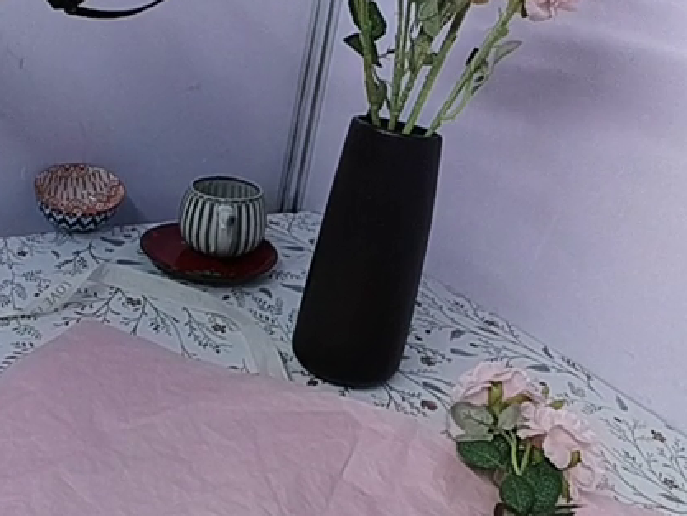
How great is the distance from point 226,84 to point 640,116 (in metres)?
0.549

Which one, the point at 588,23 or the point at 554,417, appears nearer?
the point at 554,417

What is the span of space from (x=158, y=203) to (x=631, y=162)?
0.622 metres

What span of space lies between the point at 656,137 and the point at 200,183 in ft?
1.663

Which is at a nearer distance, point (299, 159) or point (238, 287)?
point (238, 287)

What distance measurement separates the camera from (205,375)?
0.429m

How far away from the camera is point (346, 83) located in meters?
0.823

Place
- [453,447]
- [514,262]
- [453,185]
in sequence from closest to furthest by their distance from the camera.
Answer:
[453,447] < [514,262] < [453,185]

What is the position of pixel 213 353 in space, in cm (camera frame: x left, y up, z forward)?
(11.0, -8.2, 46.4)

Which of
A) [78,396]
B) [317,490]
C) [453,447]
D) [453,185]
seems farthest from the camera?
[453,185]

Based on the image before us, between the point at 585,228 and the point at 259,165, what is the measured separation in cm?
50.8

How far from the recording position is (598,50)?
53.7cm

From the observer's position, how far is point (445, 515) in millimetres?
346

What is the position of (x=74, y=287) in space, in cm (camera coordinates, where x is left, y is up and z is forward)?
(26.3, -2.8, 50.7)

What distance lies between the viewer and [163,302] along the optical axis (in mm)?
525

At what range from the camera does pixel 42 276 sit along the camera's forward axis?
513mm

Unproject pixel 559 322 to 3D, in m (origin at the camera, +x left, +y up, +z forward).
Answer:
(-0.249, -0.071, 0.612)

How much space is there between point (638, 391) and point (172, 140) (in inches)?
26.54

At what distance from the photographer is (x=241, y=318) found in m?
0.529

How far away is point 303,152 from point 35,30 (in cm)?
45.8

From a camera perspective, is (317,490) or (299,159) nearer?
(317,490)

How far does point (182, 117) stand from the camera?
2.457 feet

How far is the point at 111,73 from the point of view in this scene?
2.144 feet
